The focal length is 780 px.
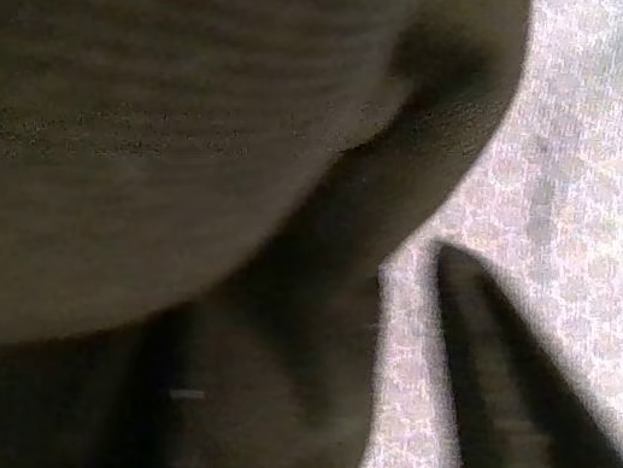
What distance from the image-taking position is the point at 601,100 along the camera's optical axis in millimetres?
172

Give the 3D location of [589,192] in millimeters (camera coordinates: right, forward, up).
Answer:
(61, 177, 9)

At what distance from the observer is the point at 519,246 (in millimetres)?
180

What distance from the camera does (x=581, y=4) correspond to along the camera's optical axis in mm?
168

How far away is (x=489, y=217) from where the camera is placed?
7.04 inches

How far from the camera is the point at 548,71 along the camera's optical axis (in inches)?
6.76

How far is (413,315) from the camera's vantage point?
18.4 cm

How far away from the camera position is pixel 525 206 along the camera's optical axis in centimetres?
17.8

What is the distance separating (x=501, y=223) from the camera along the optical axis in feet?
0.59

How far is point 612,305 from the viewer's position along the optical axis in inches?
7.16
